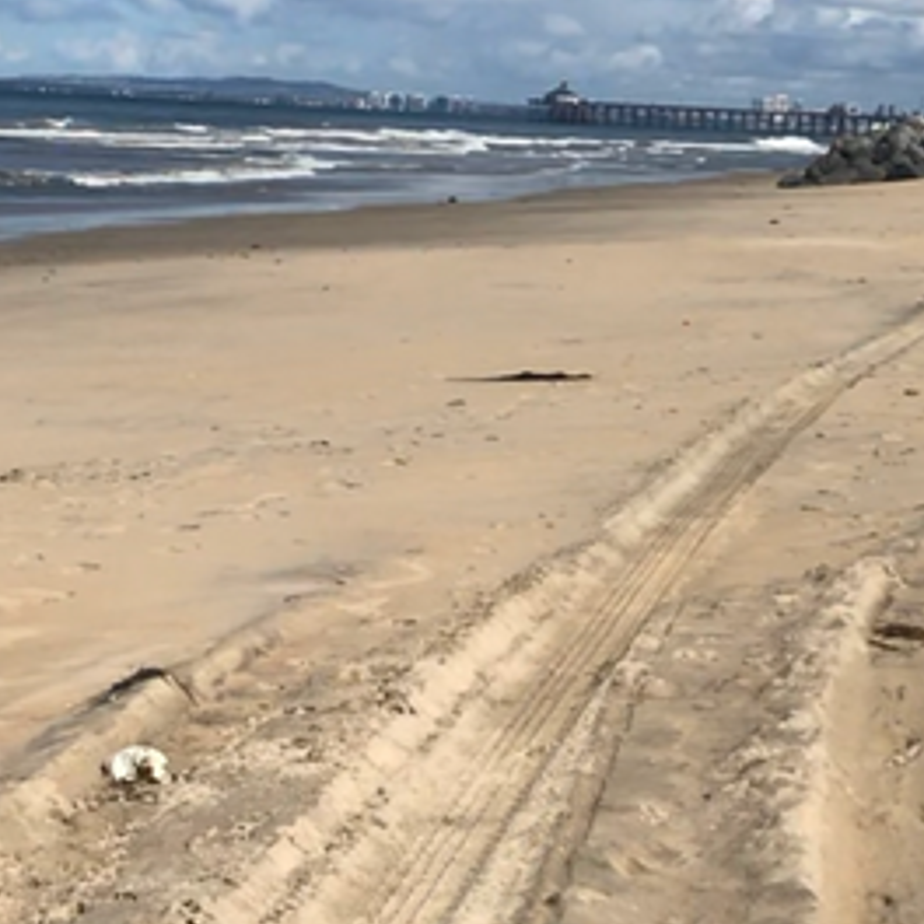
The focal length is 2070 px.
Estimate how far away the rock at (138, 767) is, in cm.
567.8
